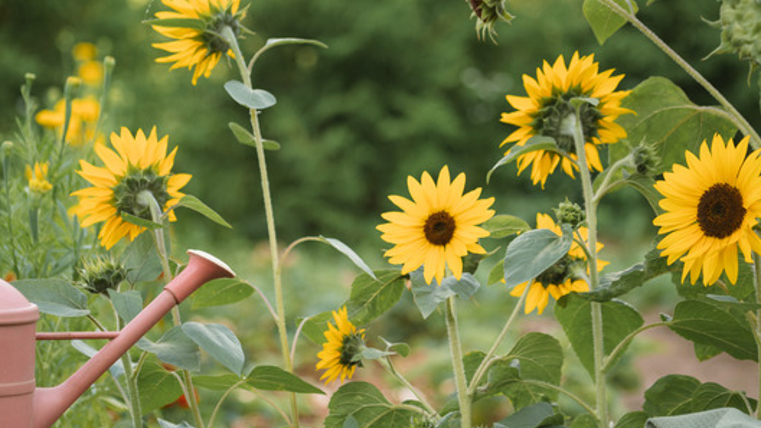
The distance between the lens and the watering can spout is 1.55 meters.
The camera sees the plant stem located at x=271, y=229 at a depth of 1.75 meters.
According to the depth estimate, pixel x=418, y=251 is 1.67 meters from the camera.
